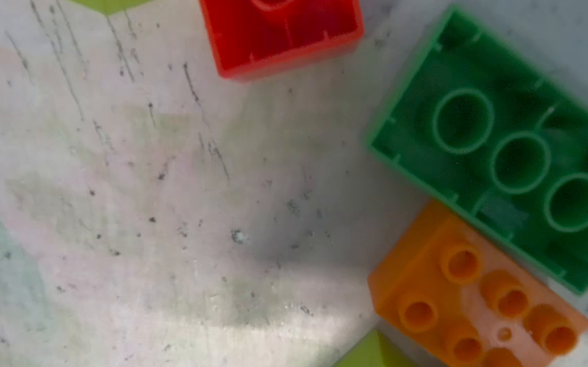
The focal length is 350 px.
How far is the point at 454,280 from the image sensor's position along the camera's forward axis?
0.084m

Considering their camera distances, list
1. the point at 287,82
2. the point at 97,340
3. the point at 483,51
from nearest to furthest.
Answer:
the point at 483,51 < the point at 287,82 < the point at 97,340

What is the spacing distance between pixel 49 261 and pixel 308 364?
95 mm

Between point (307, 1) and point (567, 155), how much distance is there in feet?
0.241

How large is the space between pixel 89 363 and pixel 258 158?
3.81 inches

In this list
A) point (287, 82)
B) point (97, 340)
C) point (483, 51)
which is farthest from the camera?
point (97, 340)

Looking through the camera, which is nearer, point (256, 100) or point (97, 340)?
point (256, 100)

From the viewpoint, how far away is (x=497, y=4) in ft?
0.299

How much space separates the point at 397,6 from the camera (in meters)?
0.094

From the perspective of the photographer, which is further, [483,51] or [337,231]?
[337,231]

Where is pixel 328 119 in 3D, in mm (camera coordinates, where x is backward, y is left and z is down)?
(-102, -10, -17)

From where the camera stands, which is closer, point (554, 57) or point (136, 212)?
point (554, 57)

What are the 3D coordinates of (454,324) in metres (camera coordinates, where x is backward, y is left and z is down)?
(-0.089, -0.043, 0.035)

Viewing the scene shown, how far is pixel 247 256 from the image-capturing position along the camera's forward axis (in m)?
0.112

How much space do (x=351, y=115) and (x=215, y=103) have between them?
0.040m

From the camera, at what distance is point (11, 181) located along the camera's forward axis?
0.377 feet

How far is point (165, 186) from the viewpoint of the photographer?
110 millimetres

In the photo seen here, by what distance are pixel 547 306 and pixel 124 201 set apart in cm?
12.6

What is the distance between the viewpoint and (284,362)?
118mm

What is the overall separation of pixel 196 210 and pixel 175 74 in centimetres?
3.8

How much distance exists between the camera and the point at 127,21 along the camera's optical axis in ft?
0.337

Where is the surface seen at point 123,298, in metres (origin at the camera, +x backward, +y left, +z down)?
(-0.119, 0.059, 0.038)

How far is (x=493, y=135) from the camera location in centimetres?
8.1
